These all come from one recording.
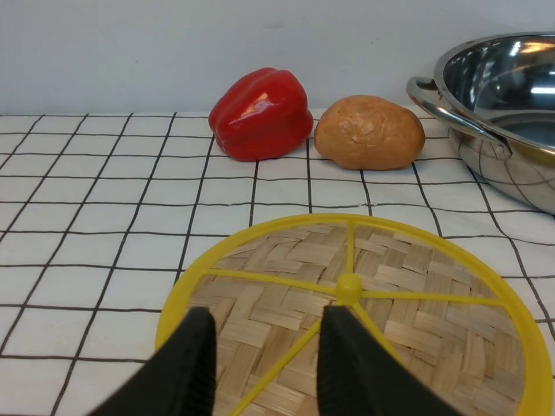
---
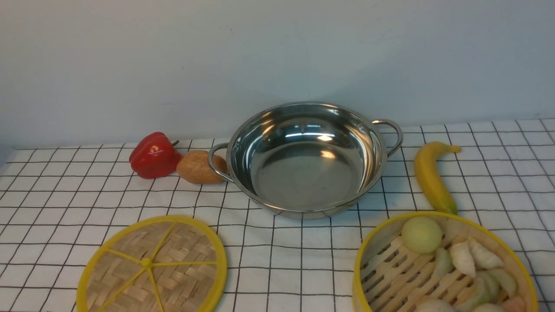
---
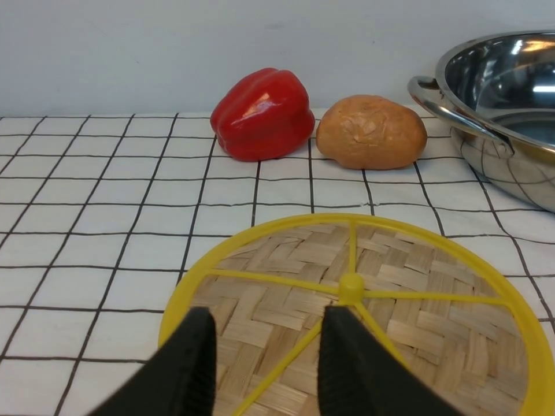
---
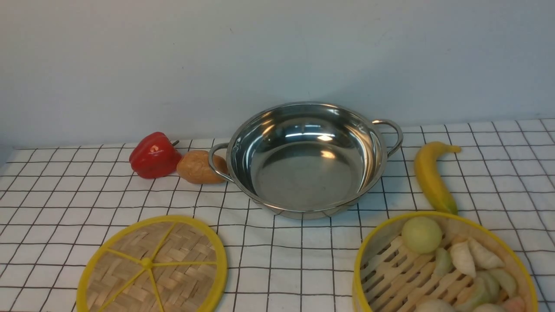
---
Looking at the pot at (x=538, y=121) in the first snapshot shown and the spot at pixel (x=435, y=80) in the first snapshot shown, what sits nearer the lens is the spot at pixel (x=435, y=80) in the first snapshot shown.
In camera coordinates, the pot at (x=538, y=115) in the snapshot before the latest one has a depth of 51.1 cm.
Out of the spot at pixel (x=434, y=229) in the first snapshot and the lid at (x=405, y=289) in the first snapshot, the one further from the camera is the spot at pixel (x=434, y=229) in the first snapshot.
